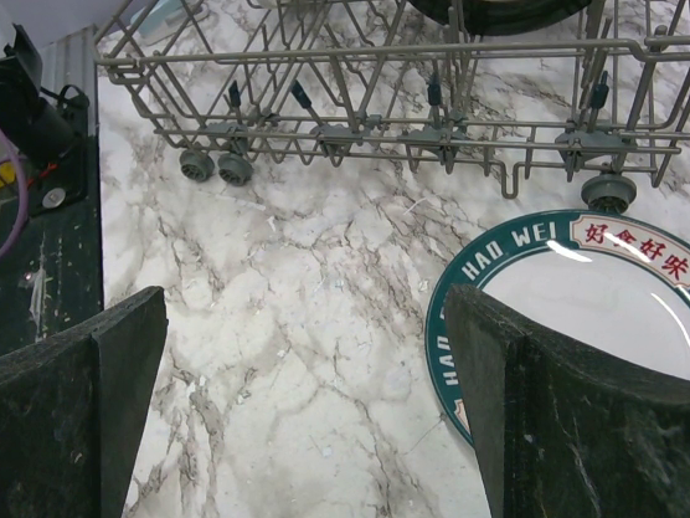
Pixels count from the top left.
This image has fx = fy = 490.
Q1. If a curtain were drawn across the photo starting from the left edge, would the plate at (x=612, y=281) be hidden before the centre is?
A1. No.

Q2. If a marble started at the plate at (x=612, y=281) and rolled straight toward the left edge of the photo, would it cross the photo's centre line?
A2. Yes.

